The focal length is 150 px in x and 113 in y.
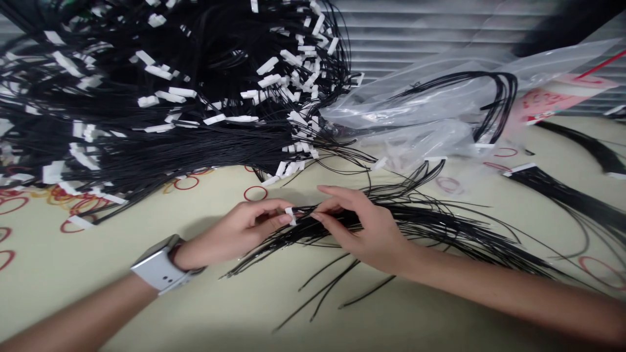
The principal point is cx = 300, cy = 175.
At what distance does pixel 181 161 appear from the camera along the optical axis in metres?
0.24

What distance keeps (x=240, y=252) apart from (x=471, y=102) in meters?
0.40

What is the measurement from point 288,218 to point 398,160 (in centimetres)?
24.1

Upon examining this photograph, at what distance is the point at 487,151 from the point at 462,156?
3.6 cm

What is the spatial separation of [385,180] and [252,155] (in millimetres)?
235

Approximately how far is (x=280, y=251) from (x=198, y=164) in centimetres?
21.5

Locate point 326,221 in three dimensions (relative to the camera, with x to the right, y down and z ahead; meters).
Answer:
(0.028, 0.067, 0.168)

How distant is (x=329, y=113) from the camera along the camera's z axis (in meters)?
0.26

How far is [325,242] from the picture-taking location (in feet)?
0.65

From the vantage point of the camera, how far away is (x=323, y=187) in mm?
150

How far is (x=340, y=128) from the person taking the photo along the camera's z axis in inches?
12.44

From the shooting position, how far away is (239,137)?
9.60 inches

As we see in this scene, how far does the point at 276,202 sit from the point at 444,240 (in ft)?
0.76

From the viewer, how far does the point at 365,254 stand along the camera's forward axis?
0.14m

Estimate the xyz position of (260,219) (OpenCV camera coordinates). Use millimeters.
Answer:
(-53, 77, 202)

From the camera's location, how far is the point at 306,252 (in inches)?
7.40

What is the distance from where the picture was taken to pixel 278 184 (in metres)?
0.26

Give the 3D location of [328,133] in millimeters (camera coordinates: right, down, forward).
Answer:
(56, -111, 313)
